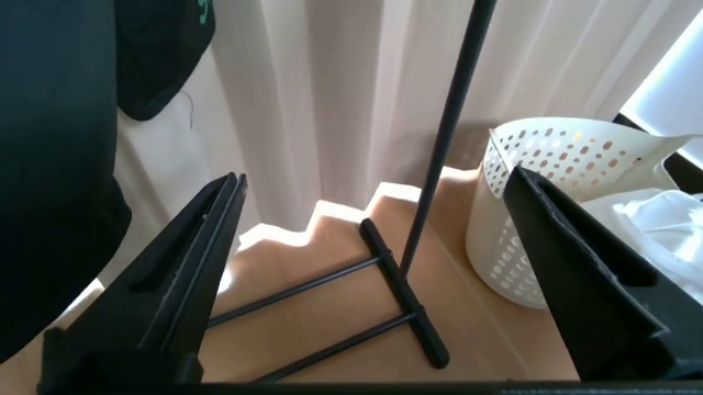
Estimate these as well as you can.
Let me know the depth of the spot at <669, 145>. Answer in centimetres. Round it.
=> About 79 centimetres
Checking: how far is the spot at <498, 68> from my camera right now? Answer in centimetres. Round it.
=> About 89 centimetres
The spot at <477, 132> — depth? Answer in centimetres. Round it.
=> About 105 centimetres
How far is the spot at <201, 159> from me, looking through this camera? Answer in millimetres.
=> About 739 millimetres
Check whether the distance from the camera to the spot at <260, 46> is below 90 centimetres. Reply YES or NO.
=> YES
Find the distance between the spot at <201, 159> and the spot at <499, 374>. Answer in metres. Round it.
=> About 0.79 metres
